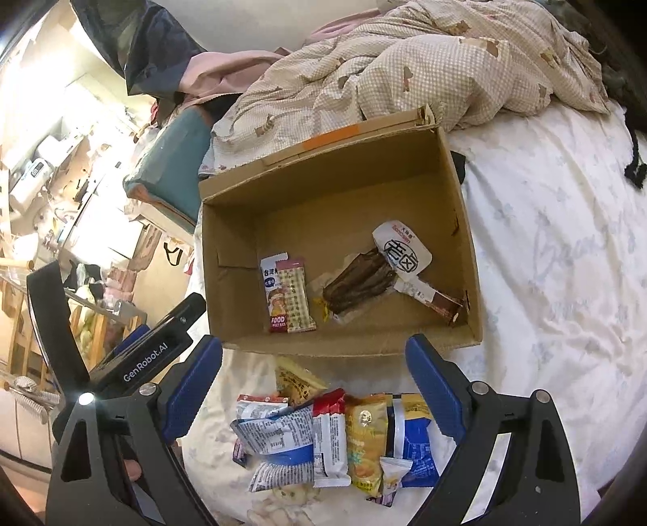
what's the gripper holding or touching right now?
Nothing, the jaws are open and empty.
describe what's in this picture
An open gripper faces a bed with an open cardboard box holding a few packaged snacks, more snack packets lying in front of it, rumpled bedding behind and a cluttered room off to the left.
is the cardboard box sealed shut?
No, it's open.
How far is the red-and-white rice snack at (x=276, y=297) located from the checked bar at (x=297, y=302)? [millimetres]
Estimated: 34 mm.
